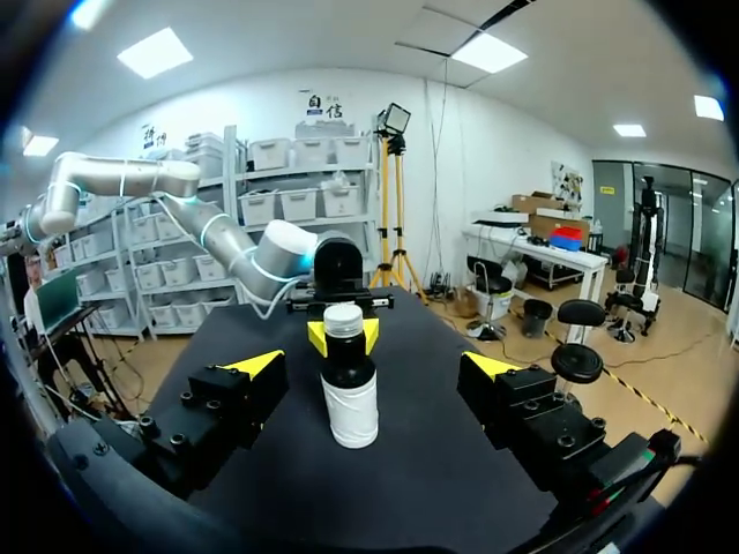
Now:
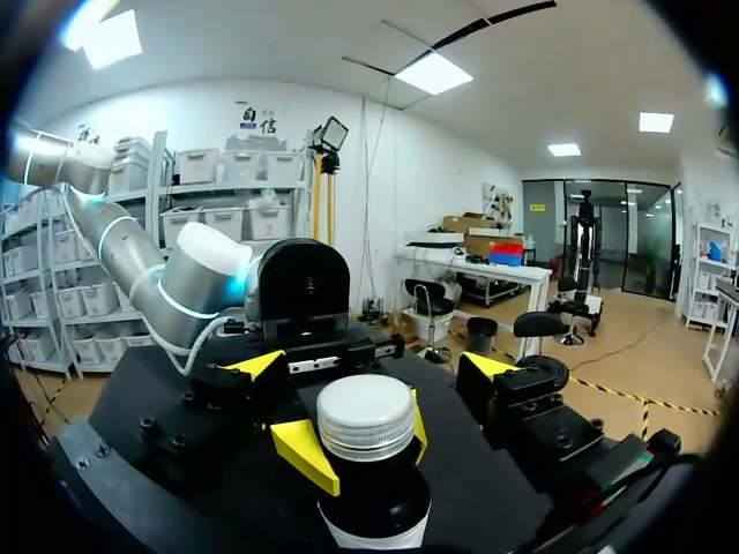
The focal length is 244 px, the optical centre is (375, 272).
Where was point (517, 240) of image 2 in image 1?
[581, 224]
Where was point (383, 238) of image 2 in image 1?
[452, 215]
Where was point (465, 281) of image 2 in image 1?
[532, 261]
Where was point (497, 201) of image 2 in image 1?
[566, 181]
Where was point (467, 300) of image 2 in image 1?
[531, 281]
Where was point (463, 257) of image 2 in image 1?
[525, 238]
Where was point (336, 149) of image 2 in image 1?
[401, 132]
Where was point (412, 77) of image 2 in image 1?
[468, 57]
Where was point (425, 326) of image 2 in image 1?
[484, 303]
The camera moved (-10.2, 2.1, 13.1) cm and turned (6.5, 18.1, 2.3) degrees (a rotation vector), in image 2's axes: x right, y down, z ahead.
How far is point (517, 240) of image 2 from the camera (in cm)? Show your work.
In image 1: (581, 224)
Lens distortion: too large to triangulate
Depth ≈ 288.3 cm
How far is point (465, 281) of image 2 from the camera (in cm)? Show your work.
In image 1: (532, 261)
Lens distortion: too large to triangulate
Depth ≈ 315.8 cm
